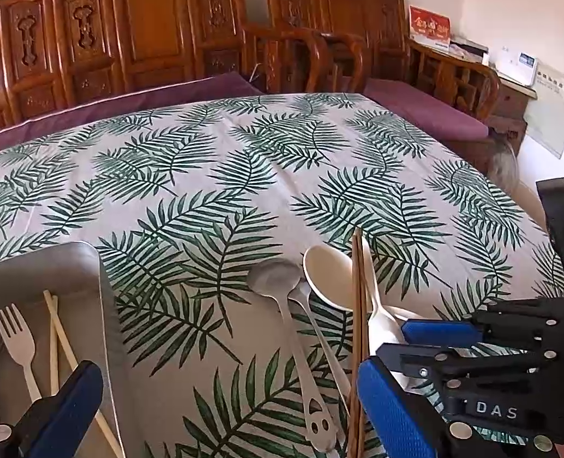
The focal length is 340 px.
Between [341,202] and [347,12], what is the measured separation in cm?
129.0

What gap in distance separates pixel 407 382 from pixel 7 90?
1380 mm

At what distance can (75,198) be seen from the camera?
34.0cm

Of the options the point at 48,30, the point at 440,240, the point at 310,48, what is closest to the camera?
the point at 440,240

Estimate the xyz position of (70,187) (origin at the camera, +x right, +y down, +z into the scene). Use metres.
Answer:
(-0.262, -0.060, 0.361)

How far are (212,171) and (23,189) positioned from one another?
0.871 feet

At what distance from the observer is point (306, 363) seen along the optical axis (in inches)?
8.37

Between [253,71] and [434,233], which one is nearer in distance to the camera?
[434,233]

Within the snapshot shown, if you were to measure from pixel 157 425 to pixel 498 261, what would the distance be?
1.207 feet

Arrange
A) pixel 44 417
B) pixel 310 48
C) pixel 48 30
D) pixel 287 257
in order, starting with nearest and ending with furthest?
pixel 44 417 < pixel 287 257 < pixel 310 48 < pixel 48 30

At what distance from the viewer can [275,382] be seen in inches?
7.95

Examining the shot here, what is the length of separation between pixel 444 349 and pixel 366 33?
4.978 ft

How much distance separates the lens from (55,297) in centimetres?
22.3

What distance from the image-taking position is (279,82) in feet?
3.126

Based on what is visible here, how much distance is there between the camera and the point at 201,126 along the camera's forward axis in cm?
50.9

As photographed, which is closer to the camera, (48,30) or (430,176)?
(430,176)

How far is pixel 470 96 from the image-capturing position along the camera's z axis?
1.156 meters

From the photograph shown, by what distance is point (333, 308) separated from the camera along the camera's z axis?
25.4 cm

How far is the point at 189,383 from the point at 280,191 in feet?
0.777

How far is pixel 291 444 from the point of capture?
6.69 inches

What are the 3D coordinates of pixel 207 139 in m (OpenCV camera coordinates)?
(-0.105, -0.133, 0.472)

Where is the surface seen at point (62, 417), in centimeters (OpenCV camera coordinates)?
(-5.9, 5.1, 6.6)
